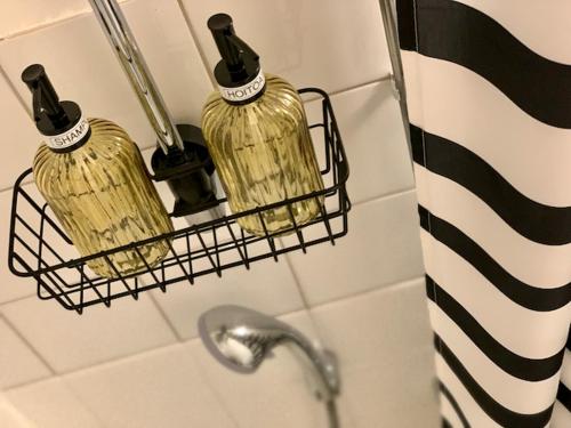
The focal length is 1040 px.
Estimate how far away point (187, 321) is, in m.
1.101
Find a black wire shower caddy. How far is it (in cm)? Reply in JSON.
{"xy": [183, 242], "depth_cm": 100.0}
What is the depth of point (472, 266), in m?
0.841
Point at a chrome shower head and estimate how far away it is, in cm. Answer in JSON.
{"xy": [258, 340], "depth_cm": 107.5}
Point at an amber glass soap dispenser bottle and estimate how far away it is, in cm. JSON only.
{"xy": [259, 137], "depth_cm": 82.1}
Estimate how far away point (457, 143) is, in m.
0.757
